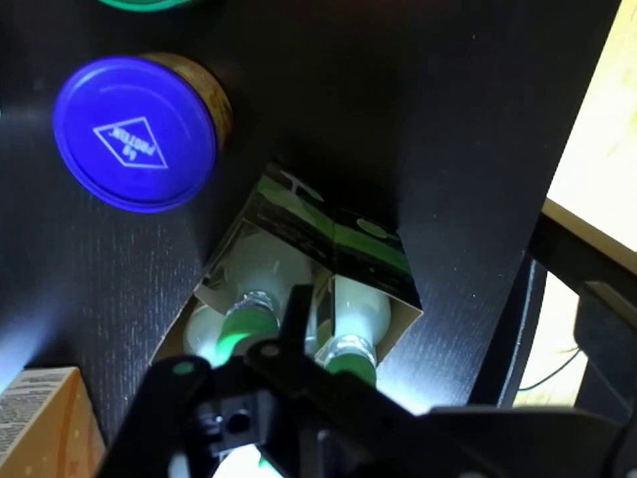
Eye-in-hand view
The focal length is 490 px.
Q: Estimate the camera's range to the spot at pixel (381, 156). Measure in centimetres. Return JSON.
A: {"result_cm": 33.7}
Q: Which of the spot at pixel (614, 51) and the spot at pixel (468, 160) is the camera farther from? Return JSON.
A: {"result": "spot at pixel (614, 51)"}
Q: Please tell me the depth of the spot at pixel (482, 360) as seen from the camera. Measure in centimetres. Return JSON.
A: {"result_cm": 40.9}
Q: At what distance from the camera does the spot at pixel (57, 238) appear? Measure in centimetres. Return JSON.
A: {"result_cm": 37.5}
